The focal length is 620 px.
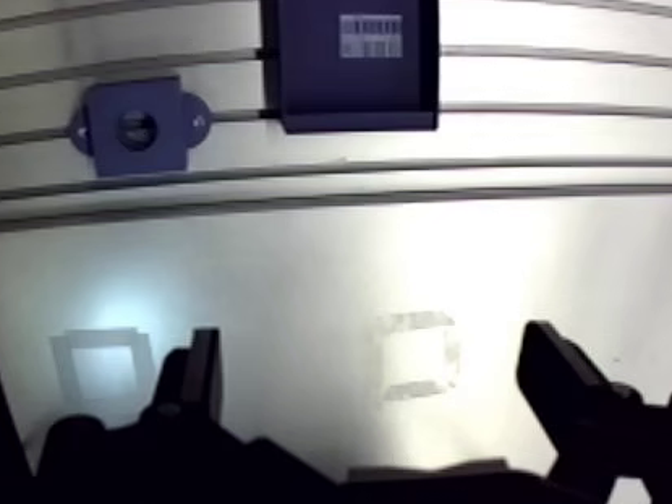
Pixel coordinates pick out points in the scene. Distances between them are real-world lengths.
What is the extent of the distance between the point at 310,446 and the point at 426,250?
239mm

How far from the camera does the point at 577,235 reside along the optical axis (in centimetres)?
56.9

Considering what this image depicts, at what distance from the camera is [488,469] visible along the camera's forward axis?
0.666 meters

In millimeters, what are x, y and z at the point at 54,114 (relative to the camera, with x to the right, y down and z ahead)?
(-233, -117, 473)

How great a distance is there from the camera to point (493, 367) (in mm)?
613

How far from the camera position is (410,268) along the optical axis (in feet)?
1.831

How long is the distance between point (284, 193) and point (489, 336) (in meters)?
0.246

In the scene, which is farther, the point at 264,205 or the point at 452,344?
the point at 452,344

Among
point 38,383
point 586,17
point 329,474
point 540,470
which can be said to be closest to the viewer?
point 586,17

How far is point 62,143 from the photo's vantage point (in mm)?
485

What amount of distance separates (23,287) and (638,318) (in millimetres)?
625

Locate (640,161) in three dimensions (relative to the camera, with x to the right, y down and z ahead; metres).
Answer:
(0.307, -0.091, 0.566)

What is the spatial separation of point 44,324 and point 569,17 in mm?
556

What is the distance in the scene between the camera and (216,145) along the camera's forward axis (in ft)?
1.656

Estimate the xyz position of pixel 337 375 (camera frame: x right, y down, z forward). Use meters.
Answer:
(0.002, 0.118, 0.592)

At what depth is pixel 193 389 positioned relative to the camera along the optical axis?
0.426ft

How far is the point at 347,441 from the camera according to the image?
626 millimetres

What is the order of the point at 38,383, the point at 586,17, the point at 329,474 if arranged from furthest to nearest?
the point at 329,474 → the point at 38,383 → the point at 586,17

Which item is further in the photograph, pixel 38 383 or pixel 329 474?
pixel 329 474

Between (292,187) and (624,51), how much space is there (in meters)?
0.337

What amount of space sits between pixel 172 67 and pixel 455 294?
32.2 cm

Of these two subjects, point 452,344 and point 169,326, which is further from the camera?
point 452,344

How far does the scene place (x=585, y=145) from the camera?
1.796ft
